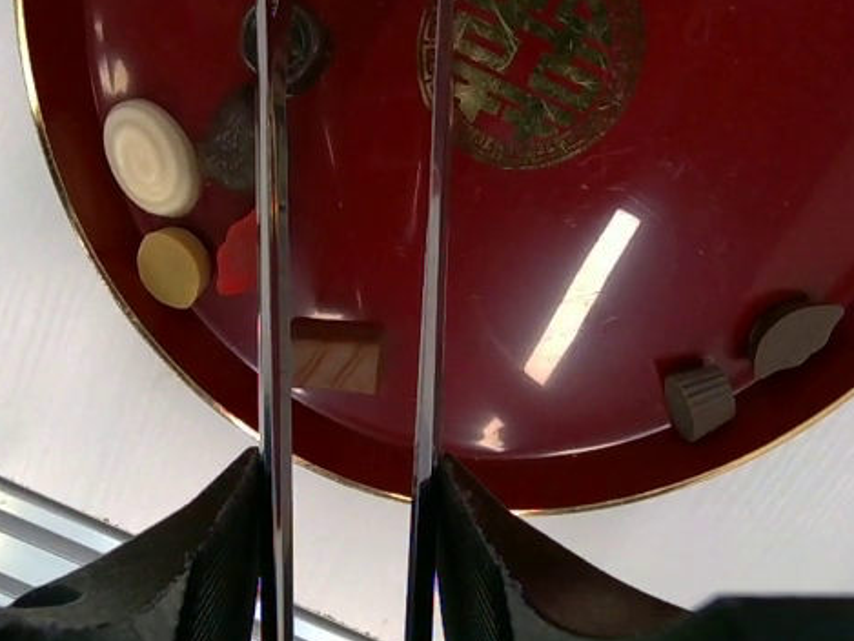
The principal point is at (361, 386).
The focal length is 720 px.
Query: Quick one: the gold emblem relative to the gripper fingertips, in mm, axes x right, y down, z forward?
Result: (61, -120, 73)
